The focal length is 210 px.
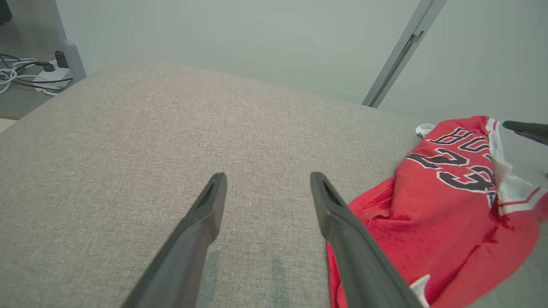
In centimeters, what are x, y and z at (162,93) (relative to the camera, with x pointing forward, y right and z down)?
(28.4, -15.3, -9.5)

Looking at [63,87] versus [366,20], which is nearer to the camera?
[366,20]

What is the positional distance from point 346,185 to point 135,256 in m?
0.196

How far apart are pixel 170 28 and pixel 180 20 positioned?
3.9 cm

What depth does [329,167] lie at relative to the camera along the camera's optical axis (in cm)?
24.1

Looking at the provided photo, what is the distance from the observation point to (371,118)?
0.376 meters

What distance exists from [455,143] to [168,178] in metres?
0.366

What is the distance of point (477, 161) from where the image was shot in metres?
0.250

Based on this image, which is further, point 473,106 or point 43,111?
point 473,106

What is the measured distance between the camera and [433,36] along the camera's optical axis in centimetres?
58.5

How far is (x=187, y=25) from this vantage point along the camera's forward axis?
57.4cm

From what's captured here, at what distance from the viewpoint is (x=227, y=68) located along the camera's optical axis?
65.1cm

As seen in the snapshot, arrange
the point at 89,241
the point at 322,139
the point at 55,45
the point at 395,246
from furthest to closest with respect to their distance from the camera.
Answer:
1. the point at 55,45
2. the point at 322,139
3. the point at 395,246
4. the point at 89,241

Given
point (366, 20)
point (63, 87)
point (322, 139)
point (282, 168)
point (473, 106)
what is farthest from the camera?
point (63, 87)

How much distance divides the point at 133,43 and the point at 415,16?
0.807 metres

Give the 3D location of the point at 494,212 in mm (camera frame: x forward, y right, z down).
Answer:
(230, 253, 57)

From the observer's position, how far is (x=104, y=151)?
0.637 ft

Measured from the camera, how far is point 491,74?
64.4 cm

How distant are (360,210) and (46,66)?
4.298ft

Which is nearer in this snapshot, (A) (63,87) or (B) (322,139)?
(B) (322,139)

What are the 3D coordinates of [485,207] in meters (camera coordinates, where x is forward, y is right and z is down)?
(0.205, 0.215, 0.045)

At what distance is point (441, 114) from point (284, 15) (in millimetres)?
657

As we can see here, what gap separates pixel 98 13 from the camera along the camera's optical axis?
1.812 ft
